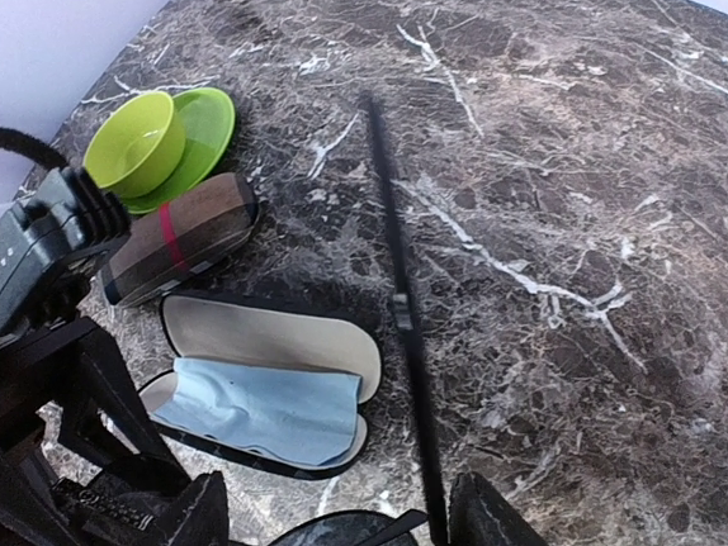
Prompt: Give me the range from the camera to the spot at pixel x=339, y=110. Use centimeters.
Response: Maybe 35.5 cm.

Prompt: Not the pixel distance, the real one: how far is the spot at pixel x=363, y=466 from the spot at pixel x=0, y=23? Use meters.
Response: Best guess: 0.720 m.

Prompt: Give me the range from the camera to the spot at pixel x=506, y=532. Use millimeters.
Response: The camera is 66 mm from the spot at pixel x=506, y=532.

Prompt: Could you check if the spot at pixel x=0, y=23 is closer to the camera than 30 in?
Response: yep

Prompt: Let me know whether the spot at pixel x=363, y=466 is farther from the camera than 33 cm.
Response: nope

